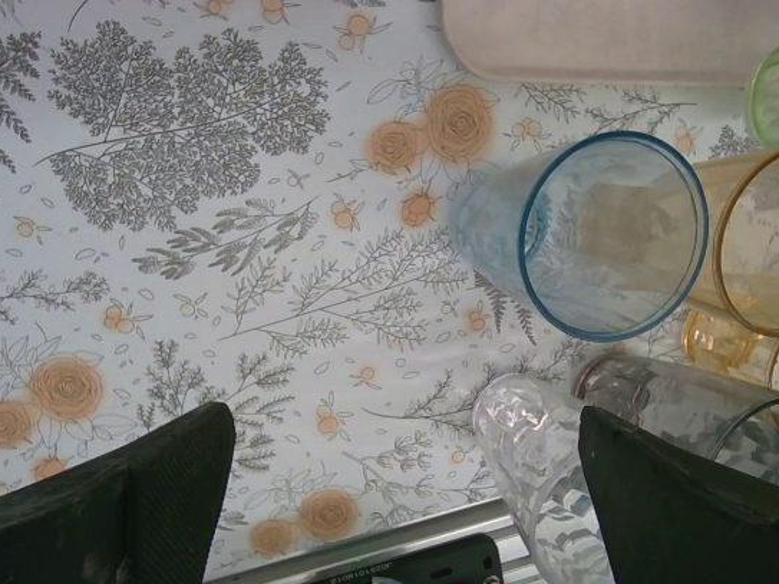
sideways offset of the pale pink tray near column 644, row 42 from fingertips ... 14.6 centimeters to the right
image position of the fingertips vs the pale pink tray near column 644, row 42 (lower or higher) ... lower
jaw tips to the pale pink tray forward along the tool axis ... 28.2 centimeters
